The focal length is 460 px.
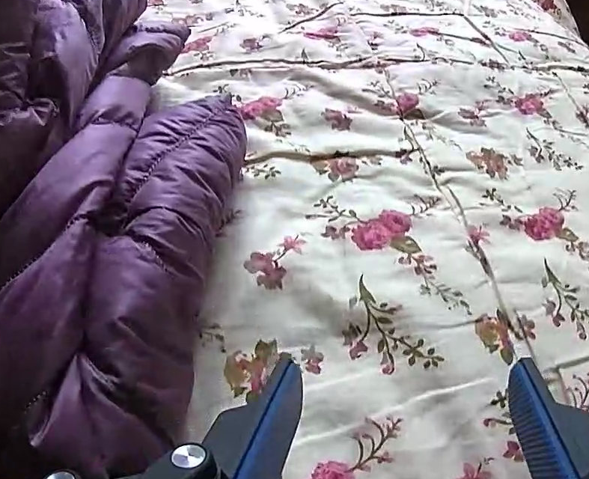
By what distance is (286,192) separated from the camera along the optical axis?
233mm

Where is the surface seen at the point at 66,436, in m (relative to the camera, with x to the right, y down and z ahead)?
(-0.065, 0.051, 0.106)

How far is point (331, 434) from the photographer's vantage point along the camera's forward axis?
0.157 m

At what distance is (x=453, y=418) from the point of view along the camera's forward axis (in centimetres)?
15.8

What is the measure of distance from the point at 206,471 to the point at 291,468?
0.278ft

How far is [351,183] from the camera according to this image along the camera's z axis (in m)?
0.238

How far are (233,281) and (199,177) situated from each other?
1.82 inches

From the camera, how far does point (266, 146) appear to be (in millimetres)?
256

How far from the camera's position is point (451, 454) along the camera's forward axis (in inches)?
5.91

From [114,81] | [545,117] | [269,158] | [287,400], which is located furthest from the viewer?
[545,117]

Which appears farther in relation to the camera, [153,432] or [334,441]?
[334,441]

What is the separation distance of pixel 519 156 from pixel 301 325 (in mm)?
177

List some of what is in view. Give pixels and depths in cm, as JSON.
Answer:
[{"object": "jacket", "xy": [88, 203], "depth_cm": 14.6}]

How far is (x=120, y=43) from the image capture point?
0.227 m

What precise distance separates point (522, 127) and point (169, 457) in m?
0.293

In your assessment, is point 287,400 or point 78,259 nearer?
point 287,400

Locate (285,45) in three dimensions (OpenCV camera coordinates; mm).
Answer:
(-12, -147, 331)

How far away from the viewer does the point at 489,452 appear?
14.9 centimetres
